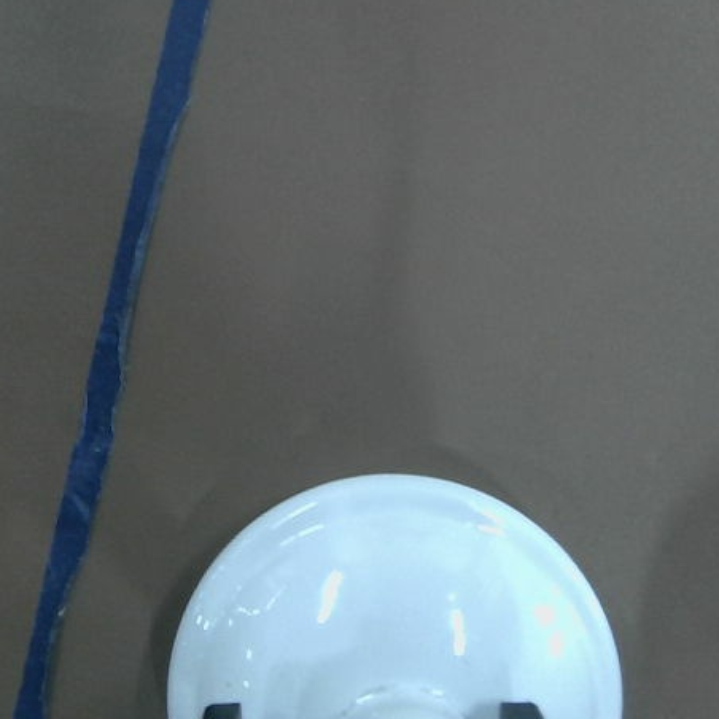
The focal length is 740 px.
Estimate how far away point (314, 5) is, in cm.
18.6
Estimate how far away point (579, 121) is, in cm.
18.4
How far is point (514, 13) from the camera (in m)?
0.185
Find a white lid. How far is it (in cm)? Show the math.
Location: (398, 594)
Opposite edges: (191, 596), (595, 596)
Size in the image = 595 - 191 = 404 px
Actual size: about 9.6 cm
Distance = focal length * actual size / size in the image = 740 * 9.6 / 404 = 17.6 cm
